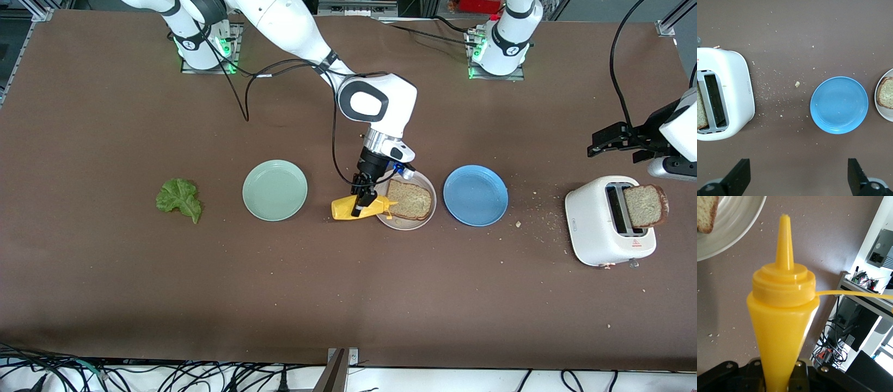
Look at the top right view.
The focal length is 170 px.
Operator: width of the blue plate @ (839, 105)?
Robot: About 19.8 centimetres across.
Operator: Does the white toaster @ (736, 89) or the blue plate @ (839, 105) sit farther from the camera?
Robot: The blue plate is farther.
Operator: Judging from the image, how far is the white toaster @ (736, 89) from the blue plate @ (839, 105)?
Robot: Around 33.2 centimetres.
